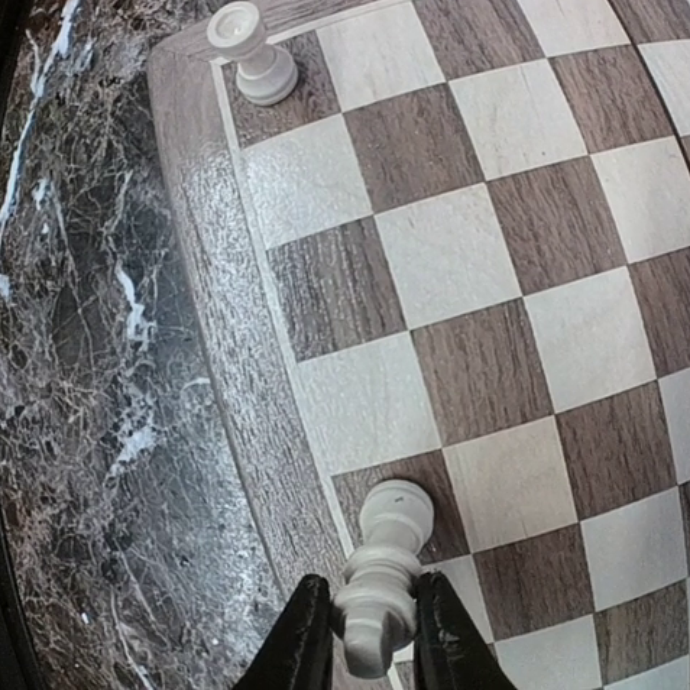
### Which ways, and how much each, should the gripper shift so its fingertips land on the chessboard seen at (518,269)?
right by 0.036 metres, then up by 0.053 metres, then forward by 0.053 metres

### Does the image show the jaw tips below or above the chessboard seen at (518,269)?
below

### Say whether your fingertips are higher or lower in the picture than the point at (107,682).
higher

